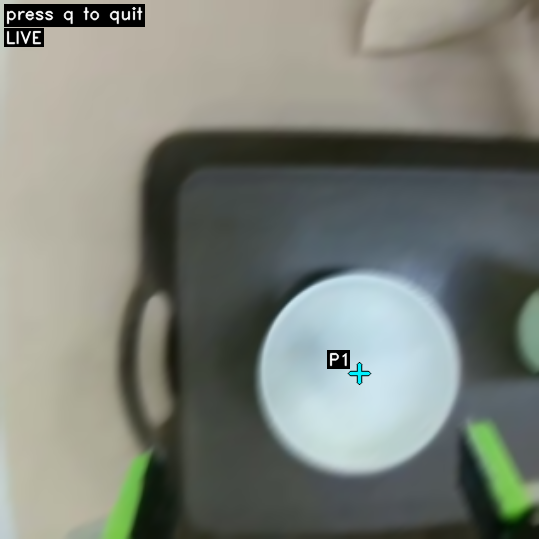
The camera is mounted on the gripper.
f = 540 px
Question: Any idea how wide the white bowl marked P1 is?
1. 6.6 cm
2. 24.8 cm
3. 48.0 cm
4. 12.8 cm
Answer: 4

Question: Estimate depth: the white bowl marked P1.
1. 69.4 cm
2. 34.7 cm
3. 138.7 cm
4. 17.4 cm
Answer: 2

